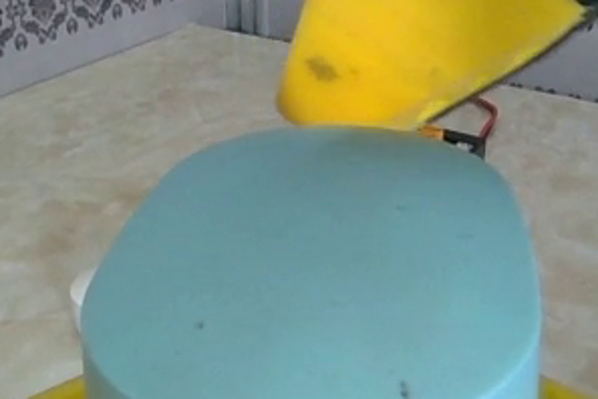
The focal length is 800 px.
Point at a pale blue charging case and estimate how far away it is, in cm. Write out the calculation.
Location: (313, 307)
Opposite edges: (85, 366), (536, 366)
Apparent size = 536 − 85 = 451 px
True size ≈ 3.5 cm
Distance from the camera = focal length × true size / apparent size = 800 × 3.5 / 451 = 6.2 cm
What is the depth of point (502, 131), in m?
0.623
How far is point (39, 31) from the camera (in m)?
0.702
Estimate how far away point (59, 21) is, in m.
0.719
